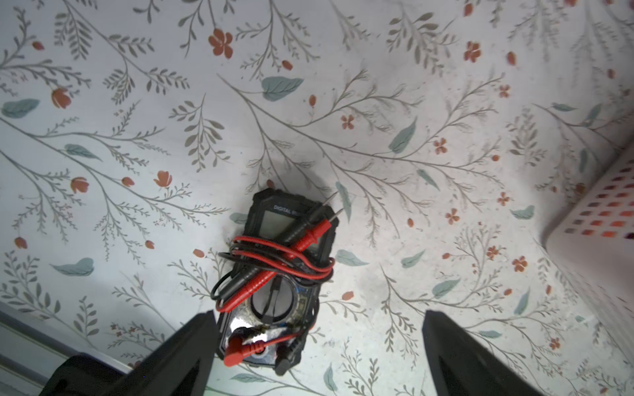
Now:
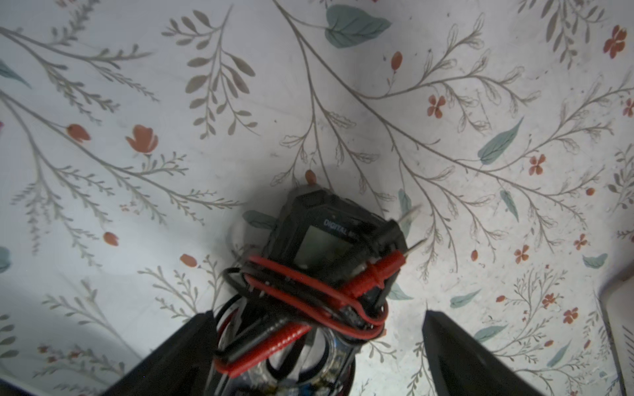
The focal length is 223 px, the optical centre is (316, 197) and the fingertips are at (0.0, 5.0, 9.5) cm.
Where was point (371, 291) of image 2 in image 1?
[312, 248]
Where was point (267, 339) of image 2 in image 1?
[245, 284]
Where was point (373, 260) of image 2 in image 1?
[311, 227]
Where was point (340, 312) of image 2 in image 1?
[293, 263]
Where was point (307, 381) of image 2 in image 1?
[282, 320]
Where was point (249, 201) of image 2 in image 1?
[232, 207]
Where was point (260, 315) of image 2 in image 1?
[242, 272]
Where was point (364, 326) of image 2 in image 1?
[311, 271]
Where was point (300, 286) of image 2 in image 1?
[264, 248]
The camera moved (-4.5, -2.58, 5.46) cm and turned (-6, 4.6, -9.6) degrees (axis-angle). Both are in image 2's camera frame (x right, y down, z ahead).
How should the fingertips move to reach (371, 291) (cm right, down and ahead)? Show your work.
Same point in image 1: (312, 248)
Lens distortion: small
With the camera's turn undone = (312, 248) rotated by (6, -4.6, 9.6) degrees = (288, 221)
Disparity in x = 288 - 371 = -83 px
Pixels from centre = 288 - 316 = -28 px
Depth = (focal length · move right - pixels from centre · move ahead) / disparity = (223 · (-4.5) - (-28) · 5.46) / (-83) = (-1003.5 - (-152.88)) / (-83) = -850.62 / (-83) = 10.2 cm
Right of the camera ≈ 2.5 cm
Down from the camera ≈ 4.0 cm
From the fingertips = (right, down, depth) - fingertips = (2.5, 4.0, 10.2) - (0.0, 5.0, 9.5) = (2.5, -1.0, 0.7) cm
Would closing now pinch that exact spot? maybe
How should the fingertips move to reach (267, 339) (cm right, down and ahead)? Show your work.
Same point in image 1: (245, 284)
Lens distortion: small
With the camera's turn undone = (245, 284) rotated by (6, -4.6, 9.6) degrees = (216, 246)
Disparity in y = 246 - 339 = -93 px
Pixels from centre = 246 - 197 = 49 px
Depth = (focal length · move down - pixels from centre · move ahead) / disparity = (223 · (-2.58) - 49 · 5.46) / (-93) = (-575.34 - 267.54) / (-93) = -842.88 / (-93) = 9.1 cm
Right of the camera ≈ -2.0 cm
Down from the camera ≈ 5.4 cm
From the fingertips = (right, down, depth) - fingertips = (-2.0, 5.4, 9.1) - (0.0, 5.0, 9.5) = (-2.0, 0.4, -0.4) cm
Would closing now pinch that exact spot? maybe
